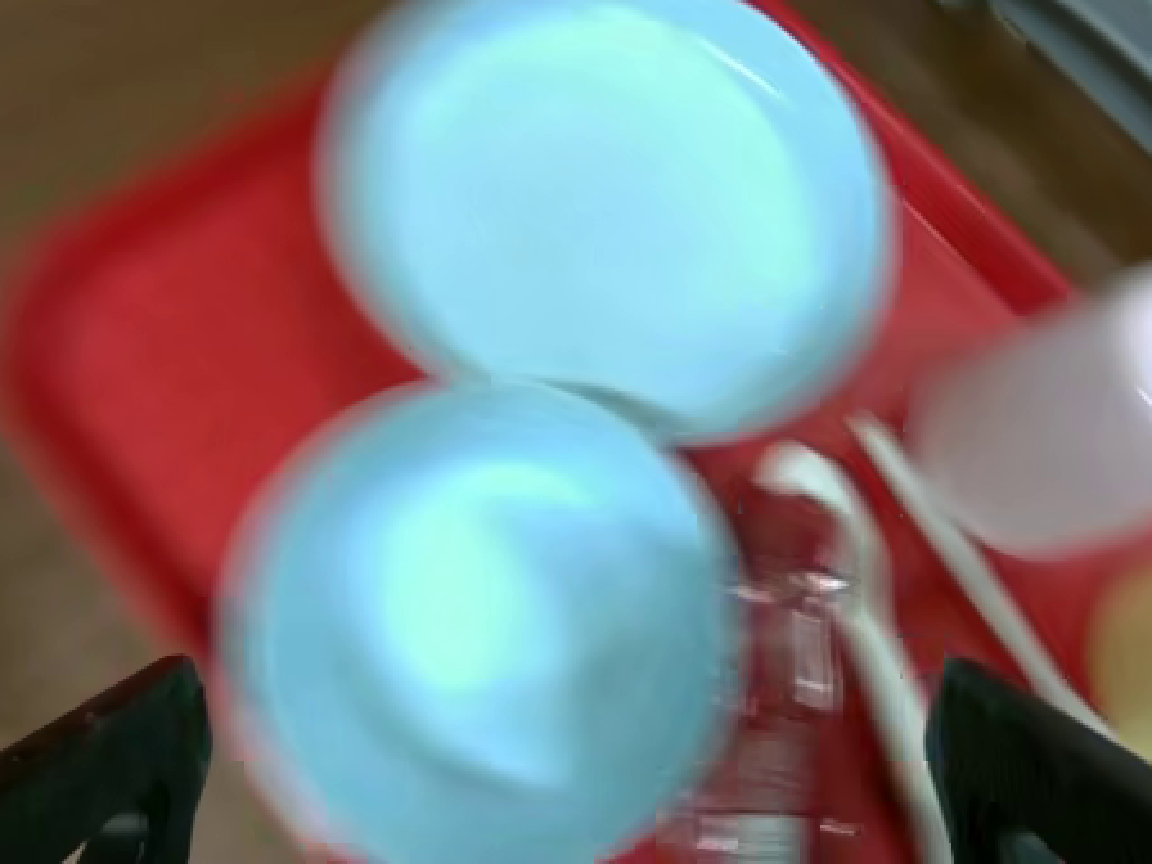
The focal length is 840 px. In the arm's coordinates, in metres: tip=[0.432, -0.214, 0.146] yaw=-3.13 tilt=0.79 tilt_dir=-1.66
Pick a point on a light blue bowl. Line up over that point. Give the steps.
Light blue bowl: at (484, 618)
Where the gripper would land: (515, 693)
Gap right in the picture ≈ -0.009 m
Gap up in the picture ≈ 0.021 m
Picture right, in the arm's axes = (cos(yaw), sin(yaw)) = (cos(-3.13), sin(-3.13)) = (-1.000, -0.012)
Picture up, in the arm's axes = (-sin(yaw), cos(yaw)) = (0.012, -1.000)
Move = gap right × picture right + gap up × picture up = -0.009 × (-1.000, -0.012) + 0.021 × (0.012, -1.000) = (0.009, -0.021) m
New position = tip + move = (0.432, -0.214) + (0.009, -0.021) = (0.441, -0.235) m
Length of the move = √(0.009² + (-0.021)²) = 0.023 m
Lined up before the move (within 0.02 m)? 0.023 ≥ 0.02, so no
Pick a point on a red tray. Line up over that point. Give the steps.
Red tray: at (86, 376)
Where the gripper would land: (515, 693)
Gap right in the picture ≈ -0.131 m
Gap up in the picture ≈ 0.089 m
Picture right, in the arm's axes = (cos(yaw), sin(yaw)) = (cos(-3.13), sin(-3.13)) = (-1.000, -0.012)
Picture up, in the arm's axes = (-sin(yaw), cos(yaw)) = (0.012, -1.000)
Move = gap right × picture right + gap up × picture up = -0.131 × (-1.000, -0.012) + 0.089 × (0.012, -1.000) = (0.132, -0.087) m
New position = tip + move = (0.432, -0.214) + (0.132, -0.087) = (0.564, -0.301) m
Length of the move = √(0.132² + (-0.087)²) = 0.158 m
Lined up before the move (within 0.02 m)? 0.158 ≥ 0.02, so no
